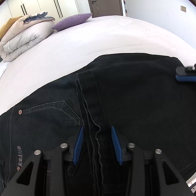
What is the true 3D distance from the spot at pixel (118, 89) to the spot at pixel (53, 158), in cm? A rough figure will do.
13 cm
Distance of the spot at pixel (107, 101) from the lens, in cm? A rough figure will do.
15 cm
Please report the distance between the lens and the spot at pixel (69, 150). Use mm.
73 mm
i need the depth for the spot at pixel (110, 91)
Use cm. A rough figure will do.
15 cm
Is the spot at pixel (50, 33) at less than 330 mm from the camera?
Nope
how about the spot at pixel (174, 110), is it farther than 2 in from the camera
Yep
